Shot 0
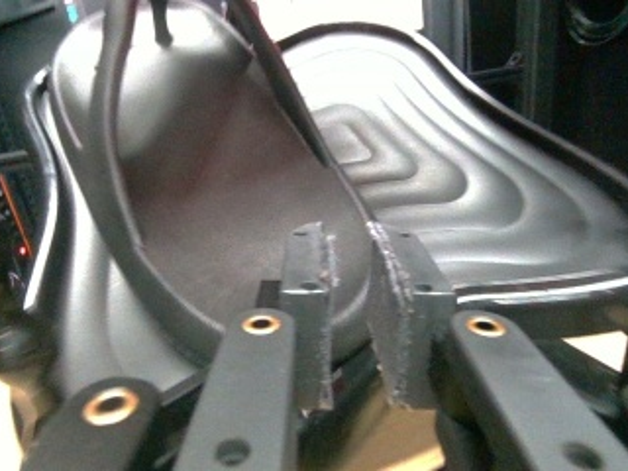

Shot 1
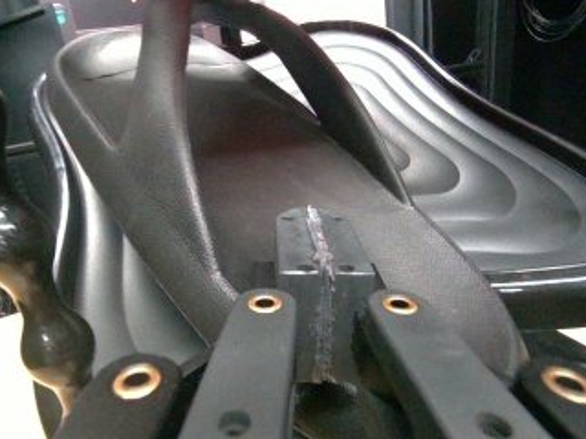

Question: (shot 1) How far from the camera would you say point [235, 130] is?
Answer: 18.6 cm.

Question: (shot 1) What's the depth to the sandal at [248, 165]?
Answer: 17.0 cm.

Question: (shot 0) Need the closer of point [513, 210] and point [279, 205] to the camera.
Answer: Point [279, 205].

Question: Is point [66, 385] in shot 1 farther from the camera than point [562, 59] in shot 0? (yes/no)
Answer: No.

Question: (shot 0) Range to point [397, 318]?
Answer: 8.4 cm.

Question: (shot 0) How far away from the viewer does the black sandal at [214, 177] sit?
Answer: 17.9 cm.

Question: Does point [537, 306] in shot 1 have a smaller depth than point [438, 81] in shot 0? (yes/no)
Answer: Yes.

